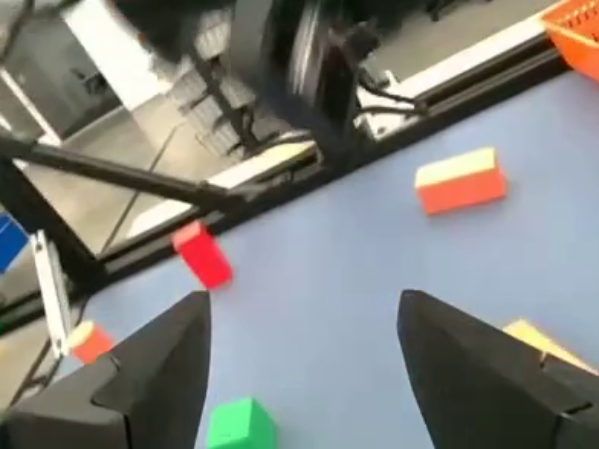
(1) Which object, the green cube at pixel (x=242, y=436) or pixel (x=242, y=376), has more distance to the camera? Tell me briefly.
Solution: Pixel (x=242, y=376) is deeper.
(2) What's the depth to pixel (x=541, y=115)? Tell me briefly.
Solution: The depth is 444 millimetres.
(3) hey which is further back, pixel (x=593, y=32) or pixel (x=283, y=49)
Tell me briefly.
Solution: Pixel (x=593, y=32).
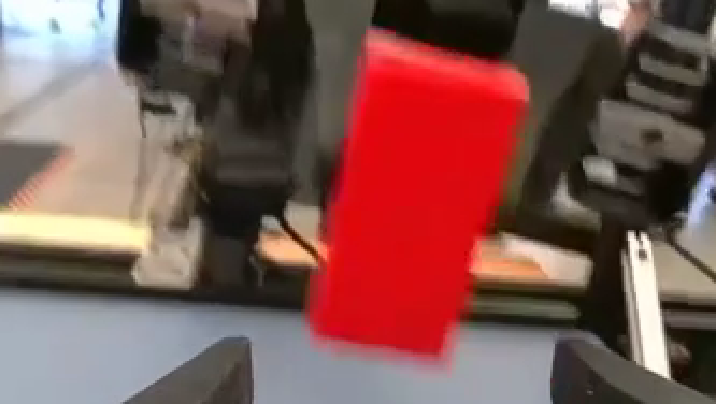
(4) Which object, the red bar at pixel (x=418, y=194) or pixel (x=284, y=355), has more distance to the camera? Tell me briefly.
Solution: Pixel (x=284, y=355) is deeper.
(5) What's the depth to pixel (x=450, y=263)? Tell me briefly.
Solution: The depth is 140 millimetres.
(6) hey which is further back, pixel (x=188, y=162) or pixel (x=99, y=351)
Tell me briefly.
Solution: Pixel (x=188, y=162).
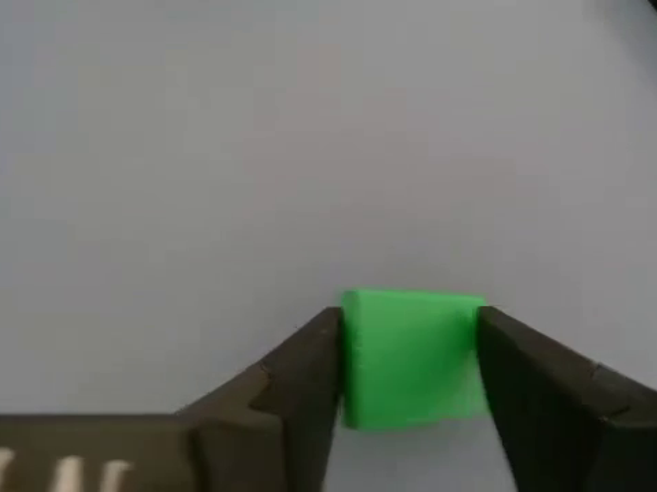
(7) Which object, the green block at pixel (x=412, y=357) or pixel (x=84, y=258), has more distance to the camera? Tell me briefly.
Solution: Pixel (x=84, y=258) is deeper.
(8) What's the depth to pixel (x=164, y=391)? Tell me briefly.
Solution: The depth is 117 millimetres.
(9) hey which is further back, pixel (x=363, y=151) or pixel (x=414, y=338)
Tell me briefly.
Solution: Pixel (x=363, y=151).
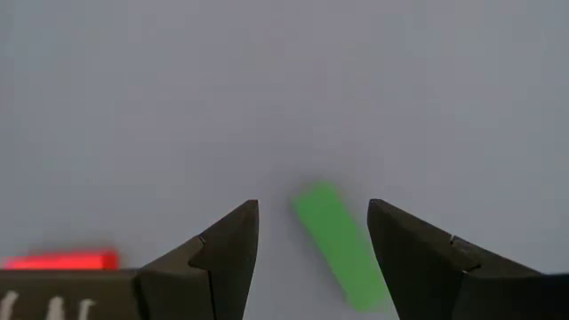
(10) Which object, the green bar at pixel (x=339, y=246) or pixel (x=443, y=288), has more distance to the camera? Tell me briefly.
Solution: The green bar at pixel (x=339, y=246) is deeper.
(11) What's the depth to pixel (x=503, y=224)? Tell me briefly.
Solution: The depth is 171 millimetres.
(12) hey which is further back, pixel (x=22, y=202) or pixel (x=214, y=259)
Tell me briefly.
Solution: Pixel (x=22, y=202).
